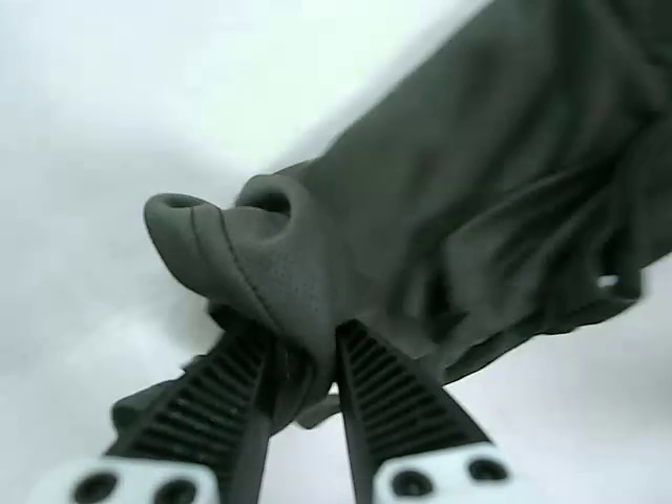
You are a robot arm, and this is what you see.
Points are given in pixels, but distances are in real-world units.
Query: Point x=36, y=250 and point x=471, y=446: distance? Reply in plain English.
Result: About 236 mm, straight-line.
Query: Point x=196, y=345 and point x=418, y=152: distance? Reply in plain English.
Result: About 149 mm, straight-line.
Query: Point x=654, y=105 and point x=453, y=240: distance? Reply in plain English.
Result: About 97 mm, straight-line.
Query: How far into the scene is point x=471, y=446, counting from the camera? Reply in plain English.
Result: Estimated at 80 mm.
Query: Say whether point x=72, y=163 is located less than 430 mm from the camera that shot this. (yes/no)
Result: Yes.
